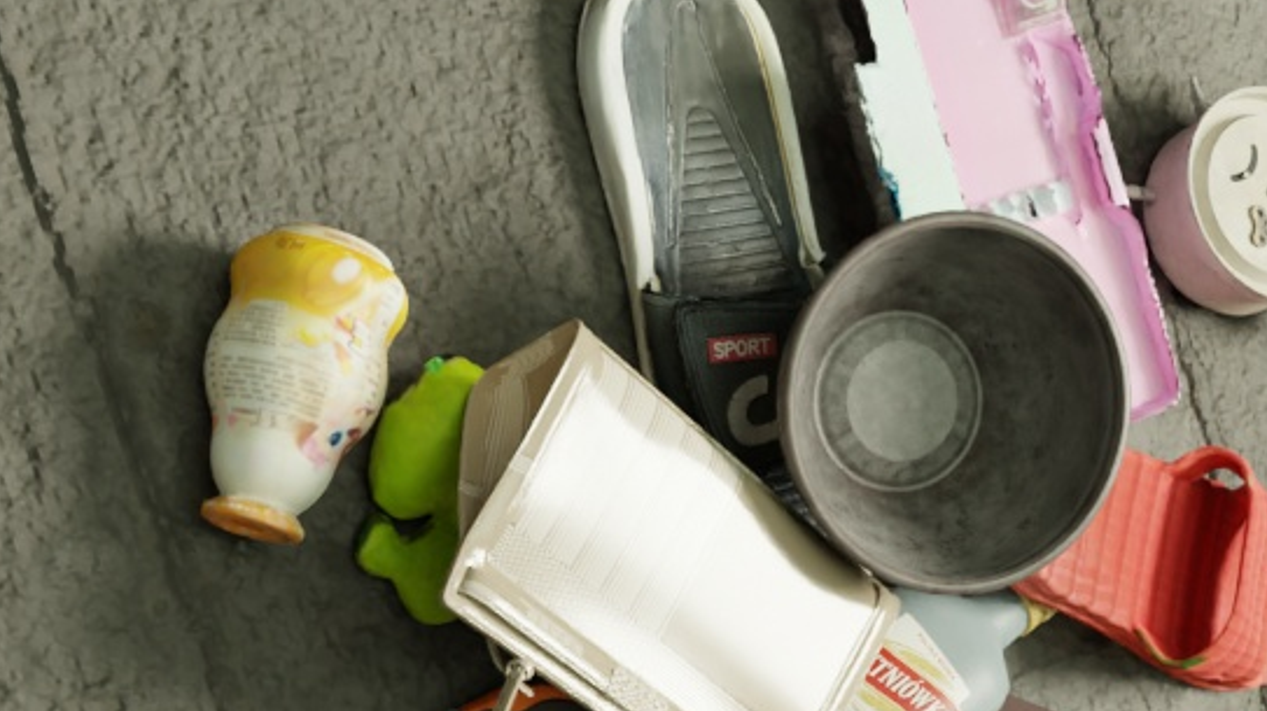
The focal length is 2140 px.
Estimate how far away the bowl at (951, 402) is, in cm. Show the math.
Opposite edges: (951, 211), (951, 593)
True size ≈ 15.0 cm
Size in pixels = 593 − 211 = 382 px
Depth = focal length × true size / size in pixels = 2140 × 15.0 / 382 = 84.0 cm
